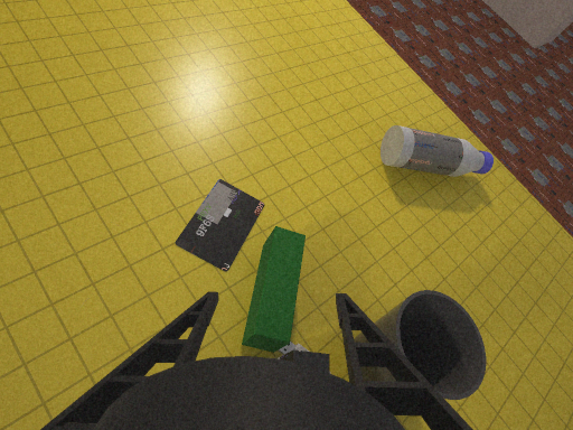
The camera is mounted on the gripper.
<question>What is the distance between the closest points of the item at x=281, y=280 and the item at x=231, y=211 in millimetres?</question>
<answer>17</answer>
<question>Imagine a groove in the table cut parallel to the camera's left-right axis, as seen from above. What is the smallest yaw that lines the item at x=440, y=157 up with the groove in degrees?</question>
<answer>4</answer>
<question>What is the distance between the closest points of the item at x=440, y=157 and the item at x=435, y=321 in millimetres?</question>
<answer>197</answer>
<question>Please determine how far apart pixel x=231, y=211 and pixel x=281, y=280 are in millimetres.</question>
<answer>100</answer>
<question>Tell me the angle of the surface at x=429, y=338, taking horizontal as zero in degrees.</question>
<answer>83</answer>
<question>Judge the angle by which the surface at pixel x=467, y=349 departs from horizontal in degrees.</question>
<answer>83</answer>
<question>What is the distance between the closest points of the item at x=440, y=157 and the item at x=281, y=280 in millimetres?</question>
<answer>179</answer>
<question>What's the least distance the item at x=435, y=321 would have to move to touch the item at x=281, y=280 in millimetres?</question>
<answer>63</answer>
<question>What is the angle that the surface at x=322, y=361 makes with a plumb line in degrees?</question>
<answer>88</answer>
